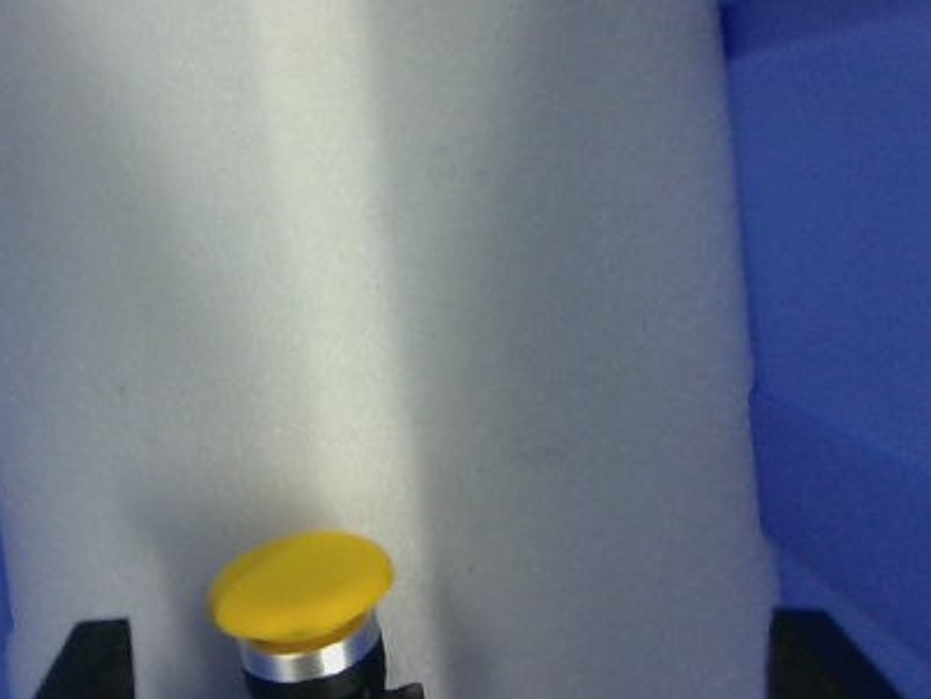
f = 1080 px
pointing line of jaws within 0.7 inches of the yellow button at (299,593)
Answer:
No
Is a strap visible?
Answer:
No
